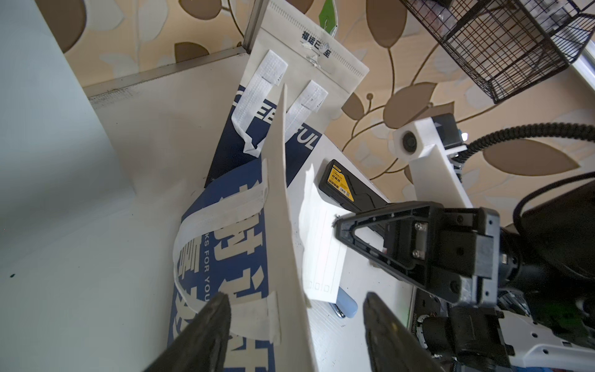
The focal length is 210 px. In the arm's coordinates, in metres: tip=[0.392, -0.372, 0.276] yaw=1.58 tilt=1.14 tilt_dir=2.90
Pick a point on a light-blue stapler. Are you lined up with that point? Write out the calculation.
Light-blue stapler: pixel (346, 305)
Where the gripper would land if it went straight down: (240, 318)
Error right in the image ~ 0.215 m
Error up in the image ~ 0.032 m
Image right, in the arm's axes = (cos(yaw), sin(yaw)) = (cos(1.58), sin(1.58)) = (-0.009, 1.000)
Image up, in the arm's axes = (-sin(yaw), cos(yaw)) = (-1.000, -0.009)
Move = error right * image right + error up * image up = 0.215 * (-0.009, 1.000) + 0.032 * (-1.000, -0.009) = (-0.034, 0.215) m
Goal = tip + move = (0.392, -0.372) + (-0.034, 0.215) = (0.358, -0.157) m
Distance to move = sqrt((-0.034)**2 + 0.215**2) = 0.218 m
Lined up (within 0.02 m)? 0.218 >= 0.02, so no
